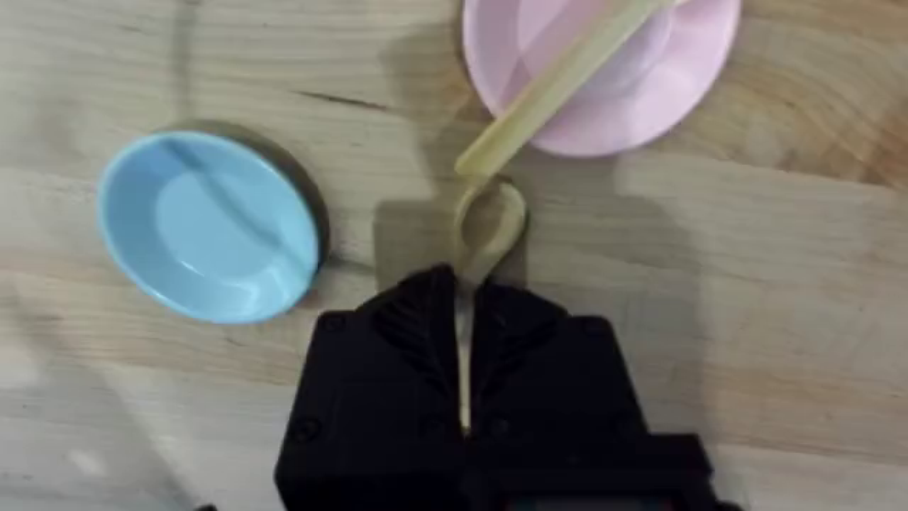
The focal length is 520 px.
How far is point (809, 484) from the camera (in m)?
0.265
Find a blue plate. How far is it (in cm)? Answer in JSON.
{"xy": [206, 220], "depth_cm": 19.3}
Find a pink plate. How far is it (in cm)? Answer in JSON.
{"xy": [644, 91], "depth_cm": 16.2}
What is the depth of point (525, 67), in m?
0.160
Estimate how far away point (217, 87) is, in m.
0.172
